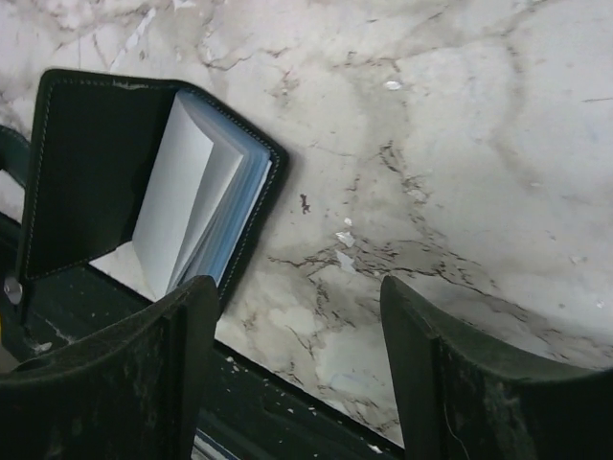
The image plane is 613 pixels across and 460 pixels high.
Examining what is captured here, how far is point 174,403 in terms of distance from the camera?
10.2 cm

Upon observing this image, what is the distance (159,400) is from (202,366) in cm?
3.5

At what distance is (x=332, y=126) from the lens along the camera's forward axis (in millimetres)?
182

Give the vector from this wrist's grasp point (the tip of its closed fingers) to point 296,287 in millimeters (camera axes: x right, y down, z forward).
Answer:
(-2, 8, 55)

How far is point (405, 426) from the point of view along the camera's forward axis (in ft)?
0.36

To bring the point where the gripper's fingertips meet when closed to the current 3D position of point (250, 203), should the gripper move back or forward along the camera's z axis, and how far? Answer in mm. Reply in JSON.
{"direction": "forward", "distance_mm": 45}

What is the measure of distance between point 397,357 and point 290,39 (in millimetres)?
146

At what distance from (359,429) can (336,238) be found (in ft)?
0.30

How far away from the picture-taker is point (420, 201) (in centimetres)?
16.6

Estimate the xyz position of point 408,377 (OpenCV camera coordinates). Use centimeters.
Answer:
(2.5, 3.7, 10.3)

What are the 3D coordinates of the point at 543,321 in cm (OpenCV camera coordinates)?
(8.5, 3.3, 14.7)

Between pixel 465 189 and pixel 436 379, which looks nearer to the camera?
pixel 436 379

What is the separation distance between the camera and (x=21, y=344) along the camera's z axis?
0.37m

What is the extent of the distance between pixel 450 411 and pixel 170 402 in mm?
65

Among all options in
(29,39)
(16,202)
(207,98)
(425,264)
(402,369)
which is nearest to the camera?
(402,369)

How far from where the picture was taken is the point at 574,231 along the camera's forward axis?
0.455ft

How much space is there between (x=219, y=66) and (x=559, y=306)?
18.6 centimetres

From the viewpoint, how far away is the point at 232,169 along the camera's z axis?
0.623 ft

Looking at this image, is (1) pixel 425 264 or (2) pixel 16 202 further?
(2) pixel 16 202

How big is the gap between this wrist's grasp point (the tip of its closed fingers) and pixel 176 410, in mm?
60

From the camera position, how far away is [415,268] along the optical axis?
0.17 metres

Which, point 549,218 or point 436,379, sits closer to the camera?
point 436,379

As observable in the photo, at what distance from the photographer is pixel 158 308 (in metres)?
0.11

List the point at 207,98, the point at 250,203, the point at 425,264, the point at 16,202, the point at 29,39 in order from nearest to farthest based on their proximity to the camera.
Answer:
the point at 425,264 → the point at 250,203 → the point at 207,98 → the point at 29,39 → the point at 16,202

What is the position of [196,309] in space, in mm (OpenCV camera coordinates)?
(-32, 23, 120)

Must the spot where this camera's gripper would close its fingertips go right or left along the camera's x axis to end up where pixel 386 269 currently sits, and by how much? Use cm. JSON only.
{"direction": "right", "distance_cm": 3.7}

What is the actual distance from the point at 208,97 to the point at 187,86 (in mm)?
13
